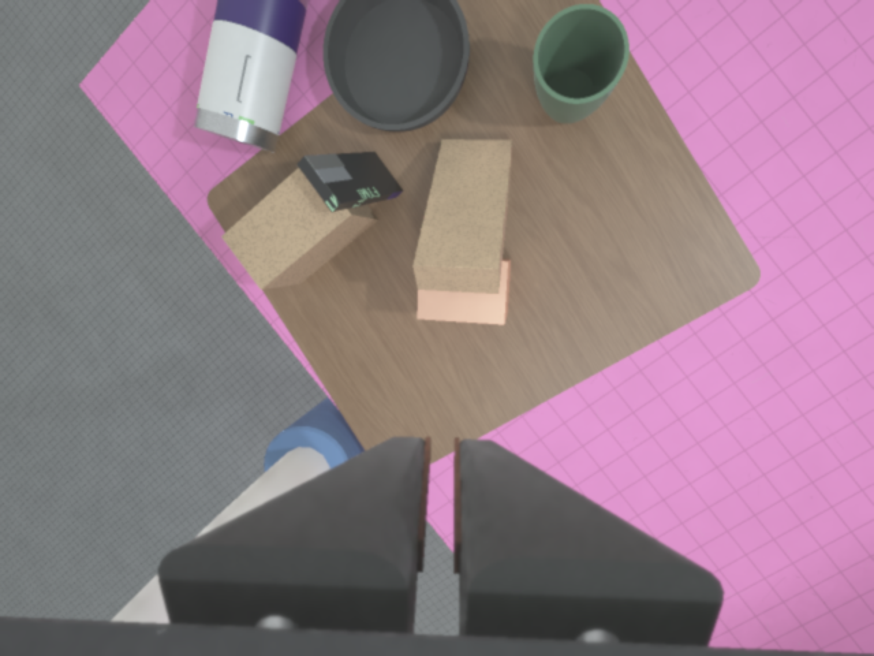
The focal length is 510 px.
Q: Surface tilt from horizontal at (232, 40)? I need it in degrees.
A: 3
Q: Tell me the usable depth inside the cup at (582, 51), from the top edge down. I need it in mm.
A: 89
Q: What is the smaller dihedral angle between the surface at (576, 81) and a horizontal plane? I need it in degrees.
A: 0
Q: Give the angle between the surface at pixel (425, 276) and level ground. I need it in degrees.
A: 47
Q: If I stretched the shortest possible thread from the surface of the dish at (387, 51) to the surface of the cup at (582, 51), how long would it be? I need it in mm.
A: 56
